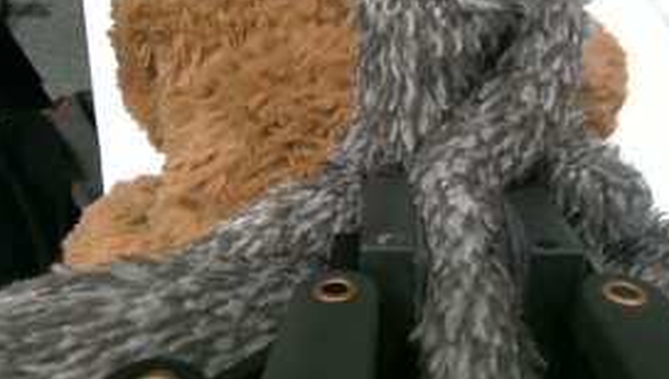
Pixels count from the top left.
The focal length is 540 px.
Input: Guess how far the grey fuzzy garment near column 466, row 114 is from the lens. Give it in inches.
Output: The grey fuzzy garment near column 466, row 114 lies at roughly 3.5 inches from the camera.
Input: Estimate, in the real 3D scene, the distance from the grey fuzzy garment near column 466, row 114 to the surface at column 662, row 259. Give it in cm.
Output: As the crow flies, the grey fuzzy garment near column 466, row 114 to the surface at column 662, row 259 is 4.5 centimetres.
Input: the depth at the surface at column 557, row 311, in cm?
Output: The camera is separated from the surface at column 557, row 311 by 7.3 centimetres.
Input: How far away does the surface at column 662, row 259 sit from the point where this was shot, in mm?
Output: The depth of the surface at column 662, row 259 is 91 millimetres.
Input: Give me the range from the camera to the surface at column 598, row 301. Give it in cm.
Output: The distance from the camera to the surface at column 598, row 301 is 6.5 centimetres.
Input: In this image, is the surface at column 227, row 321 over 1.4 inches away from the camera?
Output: Yes.
